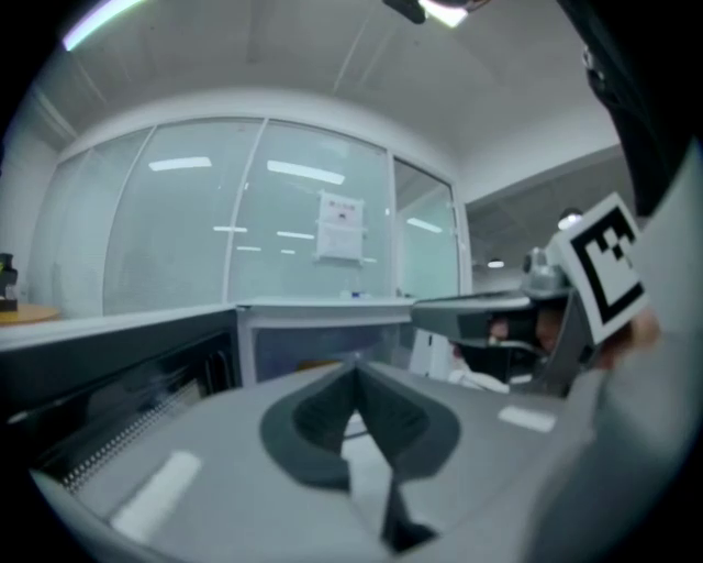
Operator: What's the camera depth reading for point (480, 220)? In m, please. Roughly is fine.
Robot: 1.93 m
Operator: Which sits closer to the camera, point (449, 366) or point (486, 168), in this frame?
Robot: point (449, 366)
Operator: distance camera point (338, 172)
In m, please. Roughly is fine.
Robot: 1.08 m
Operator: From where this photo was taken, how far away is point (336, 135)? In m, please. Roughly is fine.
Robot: 1.10 m
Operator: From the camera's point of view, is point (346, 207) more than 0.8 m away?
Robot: yes
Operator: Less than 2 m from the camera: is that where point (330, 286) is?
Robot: yes
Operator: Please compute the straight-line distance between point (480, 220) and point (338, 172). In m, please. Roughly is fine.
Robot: 2.09 m
